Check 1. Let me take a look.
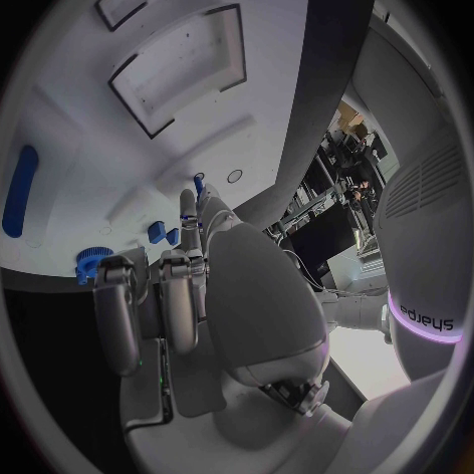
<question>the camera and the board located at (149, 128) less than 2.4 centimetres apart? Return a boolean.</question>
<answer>false</answer>
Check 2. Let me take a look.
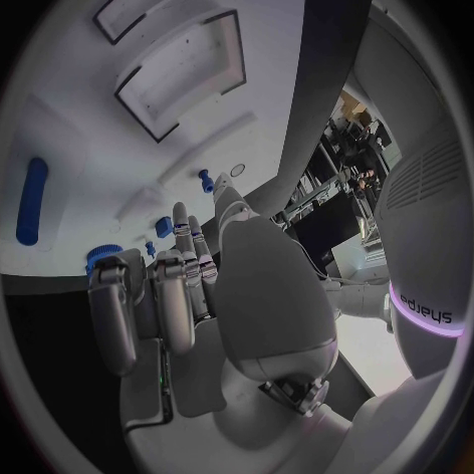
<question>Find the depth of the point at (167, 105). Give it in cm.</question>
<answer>around 5.9 centimetres</answer>
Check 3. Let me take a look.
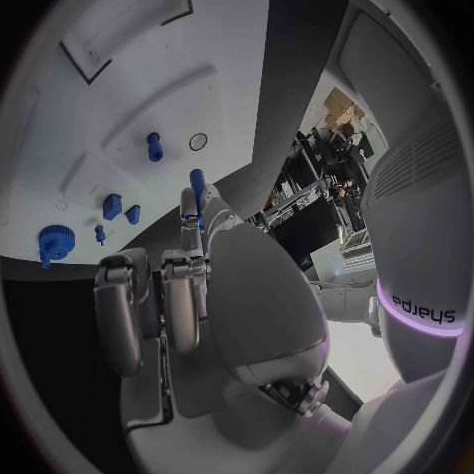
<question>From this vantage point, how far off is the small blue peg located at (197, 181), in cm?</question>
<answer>around 13.5 centimetres</answer>
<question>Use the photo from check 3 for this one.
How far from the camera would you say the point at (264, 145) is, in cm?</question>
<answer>around 22.7 centimetres</answer>
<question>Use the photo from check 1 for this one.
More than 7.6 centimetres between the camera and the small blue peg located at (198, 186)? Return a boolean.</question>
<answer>true</answer>
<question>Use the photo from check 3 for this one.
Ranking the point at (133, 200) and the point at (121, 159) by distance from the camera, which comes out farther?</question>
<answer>the point at (133, 200)</answer>
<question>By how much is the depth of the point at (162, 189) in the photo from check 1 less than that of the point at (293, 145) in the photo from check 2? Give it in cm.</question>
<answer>8.4 centimetres</answer>
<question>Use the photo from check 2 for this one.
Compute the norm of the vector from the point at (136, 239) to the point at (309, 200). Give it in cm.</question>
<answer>around 135.3 centimetres</answer>
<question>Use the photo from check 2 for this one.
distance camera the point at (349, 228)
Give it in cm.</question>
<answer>around 103.2 centimetres</answer>
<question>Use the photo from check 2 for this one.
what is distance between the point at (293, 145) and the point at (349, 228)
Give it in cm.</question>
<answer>around 128.9 centimetres</answer>
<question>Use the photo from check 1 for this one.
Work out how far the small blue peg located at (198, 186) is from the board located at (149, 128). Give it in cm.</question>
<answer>around 7.7 centimetres</answer>
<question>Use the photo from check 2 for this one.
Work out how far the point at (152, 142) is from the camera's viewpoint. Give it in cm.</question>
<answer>around 8.4 centimetres</answer>
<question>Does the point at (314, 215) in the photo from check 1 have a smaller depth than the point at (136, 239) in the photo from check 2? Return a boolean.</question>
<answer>false</answer>
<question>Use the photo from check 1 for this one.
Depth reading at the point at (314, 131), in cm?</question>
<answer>around 18.0 centimetres</answer>
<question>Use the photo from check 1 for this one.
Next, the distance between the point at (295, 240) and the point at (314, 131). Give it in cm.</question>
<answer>around 133.3 centimetres</answer>
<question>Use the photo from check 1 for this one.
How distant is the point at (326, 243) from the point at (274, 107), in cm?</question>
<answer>around 139.9 centimetres</answer>
